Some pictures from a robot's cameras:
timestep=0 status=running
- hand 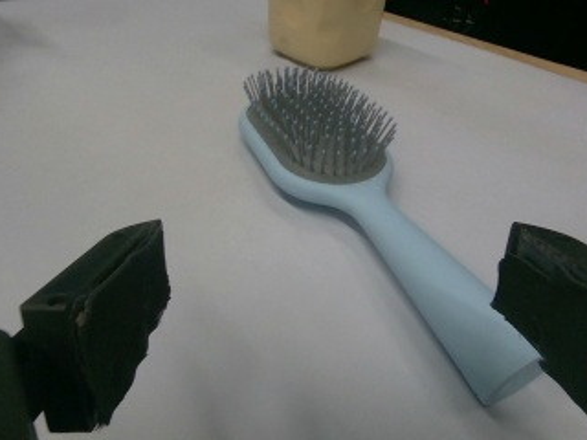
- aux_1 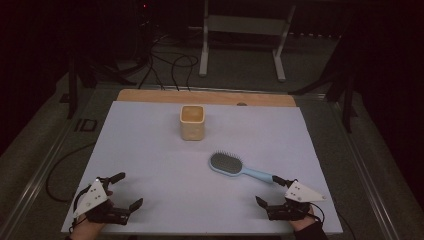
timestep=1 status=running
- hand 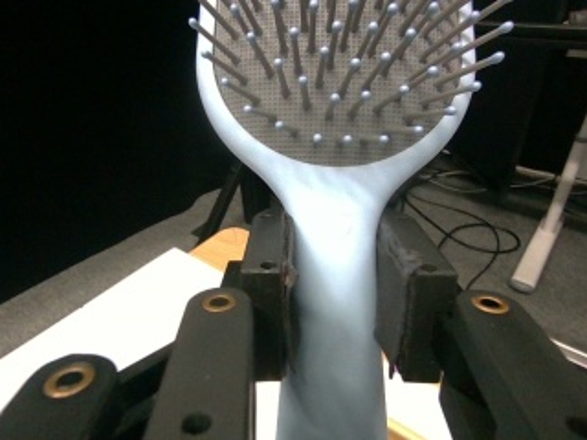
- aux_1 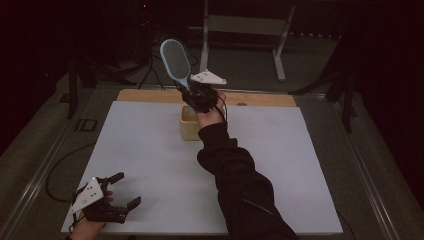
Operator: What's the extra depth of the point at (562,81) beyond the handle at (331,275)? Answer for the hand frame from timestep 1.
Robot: About 1310 mm further away.
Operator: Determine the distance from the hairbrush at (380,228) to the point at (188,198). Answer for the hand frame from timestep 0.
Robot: Straight line: 104 mm.
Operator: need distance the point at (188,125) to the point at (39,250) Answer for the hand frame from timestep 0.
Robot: About 129 mm.
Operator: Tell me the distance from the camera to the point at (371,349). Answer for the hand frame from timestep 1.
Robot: Roughly 90 mm.
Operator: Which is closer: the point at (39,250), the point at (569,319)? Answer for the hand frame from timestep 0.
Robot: The point at (569,319) is in front.
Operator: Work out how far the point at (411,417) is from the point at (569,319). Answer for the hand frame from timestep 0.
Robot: approx 83 mm
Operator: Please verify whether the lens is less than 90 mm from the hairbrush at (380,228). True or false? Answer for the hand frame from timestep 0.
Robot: false
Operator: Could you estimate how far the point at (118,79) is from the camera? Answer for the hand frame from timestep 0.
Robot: Depth: 323 mm.
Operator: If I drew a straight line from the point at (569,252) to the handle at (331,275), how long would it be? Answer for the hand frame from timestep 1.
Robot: I'd say 1698 mm.
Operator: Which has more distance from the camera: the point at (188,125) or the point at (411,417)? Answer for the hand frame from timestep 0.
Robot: The point at (188,125) is the farther one.
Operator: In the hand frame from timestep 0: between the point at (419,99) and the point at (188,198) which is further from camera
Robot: the point at (419,99)
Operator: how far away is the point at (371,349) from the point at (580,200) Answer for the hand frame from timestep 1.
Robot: Looks like 2054 mm.
